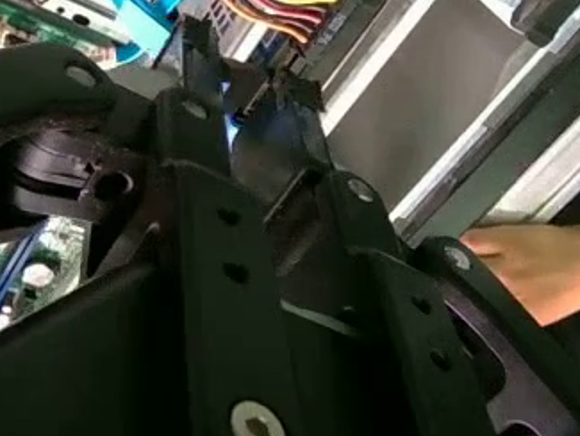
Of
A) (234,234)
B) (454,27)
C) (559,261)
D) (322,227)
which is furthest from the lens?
(559,261)

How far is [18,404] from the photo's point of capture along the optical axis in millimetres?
64

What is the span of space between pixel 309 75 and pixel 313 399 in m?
0.16

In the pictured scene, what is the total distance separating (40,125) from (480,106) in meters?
0.19

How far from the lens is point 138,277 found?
8.5 centimetres

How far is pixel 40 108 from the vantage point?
0.09 m

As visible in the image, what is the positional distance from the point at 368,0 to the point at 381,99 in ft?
0.36

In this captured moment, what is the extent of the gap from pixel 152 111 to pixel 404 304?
50 mm

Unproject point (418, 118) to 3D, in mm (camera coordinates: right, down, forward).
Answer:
(52, -41, 296)

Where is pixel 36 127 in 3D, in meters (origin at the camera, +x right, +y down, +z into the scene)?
(-0.035, -0.012, 0.093)

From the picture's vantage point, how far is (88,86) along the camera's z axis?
102mm

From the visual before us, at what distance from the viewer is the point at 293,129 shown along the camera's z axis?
14.0 cm

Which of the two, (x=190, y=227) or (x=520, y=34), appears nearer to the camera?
(x=190, y=227)

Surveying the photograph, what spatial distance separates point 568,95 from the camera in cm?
23.9

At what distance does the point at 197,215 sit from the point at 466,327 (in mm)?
52

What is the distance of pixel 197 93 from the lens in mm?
124

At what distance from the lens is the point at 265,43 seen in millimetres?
228

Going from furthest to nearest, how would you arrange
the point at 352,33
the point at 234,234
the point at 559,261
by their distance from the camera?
the point at 559,261, the point at 352,33, the point at 234,234

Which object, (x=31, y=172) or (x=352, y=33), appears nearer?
(x=31, y=172)

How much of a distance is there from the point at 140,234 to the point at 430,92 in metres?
0.22

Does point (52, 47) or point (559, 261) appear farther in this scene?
point (559, 261)

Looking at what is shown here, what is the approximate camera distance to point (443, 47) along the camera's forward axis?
297mm

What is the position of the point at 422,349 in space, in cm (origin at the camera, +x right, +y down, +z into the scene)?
(1.6, 1.6, 9.0)
